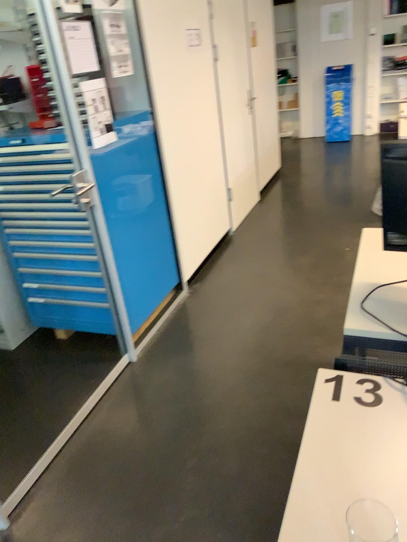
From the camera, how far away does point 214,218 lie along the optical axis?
3.68m

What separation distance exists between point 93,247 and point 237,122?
2210mm

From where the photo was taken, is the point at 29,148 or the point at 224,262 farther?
the point at 224,262

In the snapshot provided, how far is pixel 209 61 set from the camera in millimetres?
3420

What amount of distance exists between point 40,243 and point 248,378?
1.39 meters

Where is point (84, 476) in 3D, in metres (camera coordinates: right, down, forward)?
(-0.49, 0.87, 1.86)

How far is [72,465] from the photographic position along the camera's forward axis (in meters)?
1.92

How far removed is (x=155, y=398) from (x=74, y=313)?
32.4 inches

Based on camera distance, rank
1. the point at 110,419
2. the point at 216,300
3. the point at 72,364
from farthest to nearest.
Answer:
the point at 216,300 → the point at 72,364 → the point at 110,419

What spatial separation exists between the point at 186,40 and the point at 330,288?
192 centimetres

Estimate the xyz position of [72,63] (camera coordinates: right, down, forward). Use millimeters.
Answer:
(-565, -874, 1950)

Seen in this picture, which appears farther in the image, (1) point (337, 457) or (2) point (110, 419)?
(2) point (110, 419)

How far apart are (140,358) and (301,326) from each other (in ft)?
3.16

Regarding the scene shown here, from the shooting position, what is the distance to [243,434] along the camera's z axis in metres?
1.95

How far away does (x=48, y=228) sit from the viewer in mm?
2518

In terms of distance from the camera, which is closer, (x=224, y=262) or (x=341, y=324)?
(x=341, y=324)

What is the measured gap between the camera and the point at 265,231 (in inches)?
161

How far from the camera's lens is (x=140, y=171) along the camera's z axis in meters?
2.57

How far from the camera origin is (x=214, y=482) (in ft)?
5.75

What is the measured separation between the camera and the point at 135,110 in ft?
8.75

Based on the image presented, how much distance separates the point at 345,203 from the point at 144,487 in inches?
140

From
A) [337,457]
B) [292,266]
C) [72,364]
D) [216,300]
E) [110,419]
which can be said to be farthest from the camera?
[292,266]

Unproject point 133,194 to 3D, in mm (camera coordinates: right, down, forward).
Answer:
(-387, -395, 2527)
